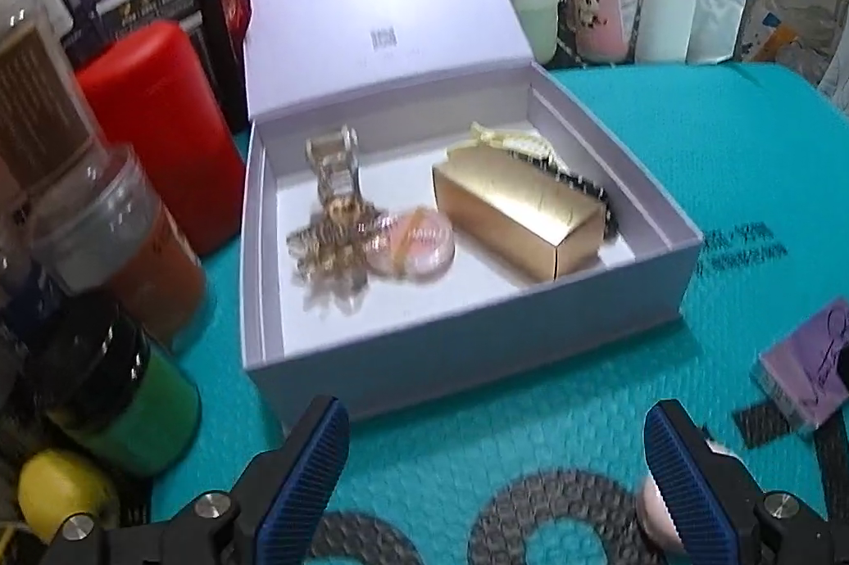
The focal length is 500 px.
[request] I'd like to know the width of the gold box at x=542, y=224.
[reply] 55 mm.
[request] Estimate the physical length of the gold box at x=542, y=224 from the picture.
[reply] 110 mm.
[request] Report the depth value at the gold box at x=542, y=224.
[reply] 266 mm.
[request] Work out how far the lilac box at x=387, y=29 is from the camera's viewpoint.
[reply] 357 mm.
